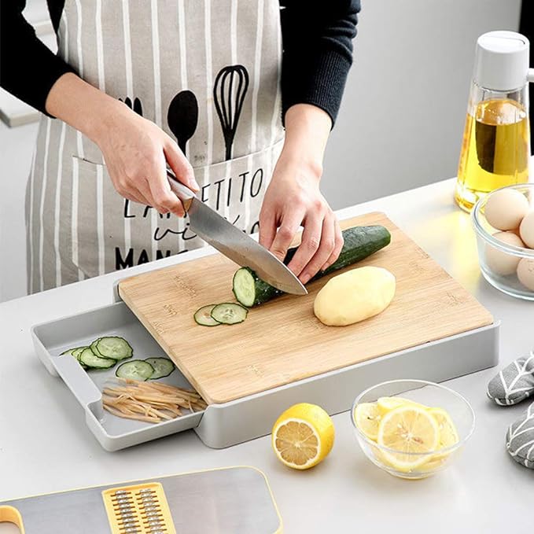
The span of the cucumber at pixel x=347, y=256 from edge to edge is 0.05 m.
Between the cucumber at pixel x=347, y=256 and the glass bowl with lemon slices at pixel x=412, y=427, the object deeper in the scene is the cucumber.
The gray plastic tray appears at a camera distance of 1.70 m.
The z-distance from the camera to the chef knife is 1.82 m.
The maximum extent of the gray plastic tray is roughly 0.50 m.
